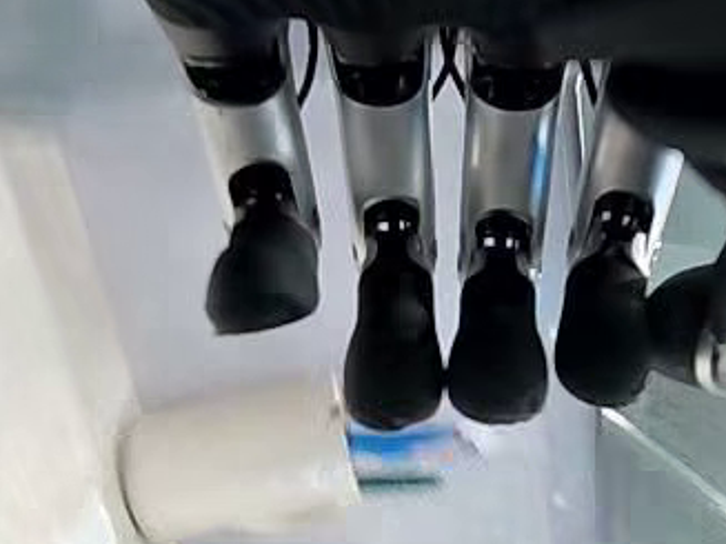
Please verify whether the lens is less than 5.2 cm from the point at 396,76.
no
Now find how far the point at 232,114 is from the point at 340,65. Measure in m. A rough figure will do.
I get 0.02 m.
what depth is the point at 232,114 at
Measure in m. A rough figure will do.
0.12 m, roughly.
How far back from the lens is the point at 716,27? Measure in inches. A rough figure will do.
About 2 in from the camera.
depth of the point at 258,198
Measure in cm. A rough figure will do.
Maybe 13 cm.
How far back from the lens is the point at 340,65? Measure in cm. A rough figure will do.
Depth: 12 cm.
